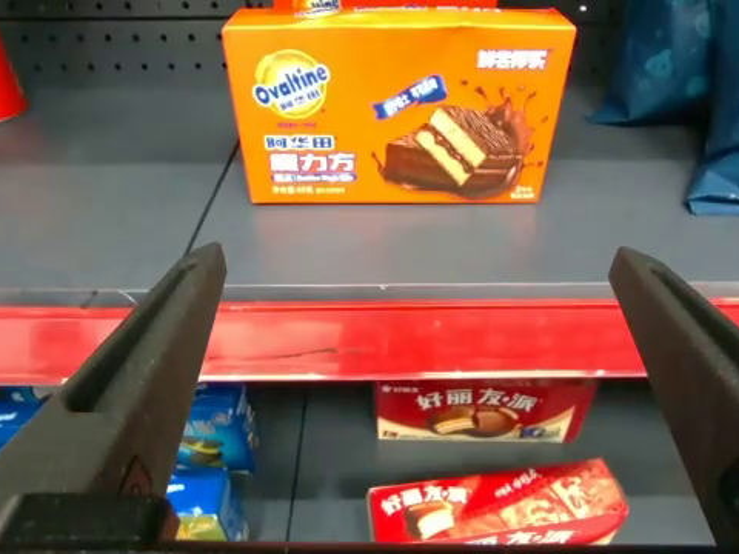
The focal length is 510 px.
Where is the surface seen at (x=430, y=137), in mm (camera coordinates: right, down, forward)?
(36, -81, 293)

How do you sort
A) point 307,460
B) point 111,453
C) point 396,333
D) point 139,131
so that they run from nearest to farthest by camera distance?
1. point 111,453
2. point 396,333
3. point 139,131
4. point 307,460

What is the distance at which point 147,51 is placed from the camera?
1.540 feet

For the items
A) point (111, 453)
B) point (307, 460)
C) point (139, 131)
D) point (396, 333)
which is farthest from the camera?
point (307, 460)

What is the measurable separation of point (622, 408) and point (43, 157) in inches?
27.69

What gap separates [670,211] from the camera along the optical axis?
308mm

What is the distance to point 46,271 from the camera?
0.269m

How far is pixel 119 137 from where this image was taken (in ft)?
1.299

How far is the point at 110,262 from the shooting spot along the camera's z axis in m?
0.274

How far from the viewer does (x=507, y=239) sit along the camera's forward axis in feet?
0.942

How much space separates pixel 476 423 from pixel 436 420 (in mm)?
51

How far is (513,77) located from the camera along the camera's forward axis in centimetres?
27.6

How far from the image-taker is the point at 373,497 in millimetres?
487

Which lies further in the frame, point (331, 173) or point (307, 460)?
point (307, 460)

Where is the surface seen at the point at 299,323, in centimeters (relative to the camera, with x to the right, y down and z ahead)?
(-3.4, 2.3, 25.0)

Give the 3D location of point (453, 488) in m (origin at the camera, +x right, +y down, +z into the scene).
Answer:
(0.083, 0.208, 0.491)

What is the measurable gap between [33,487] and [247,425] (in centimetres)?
57.1

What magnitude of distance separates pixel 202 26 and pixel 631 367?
439 millimetres

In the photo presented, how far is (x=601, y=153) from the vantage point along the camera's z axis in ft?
1.225

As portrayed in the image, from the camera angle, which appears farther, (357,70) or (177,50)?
(177,50)

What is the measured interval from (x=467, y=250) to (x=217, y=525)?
0.366 meters

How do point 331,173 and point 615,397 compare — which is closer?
point 331,173

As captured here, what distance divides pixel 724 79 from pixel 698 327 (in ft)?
1.036
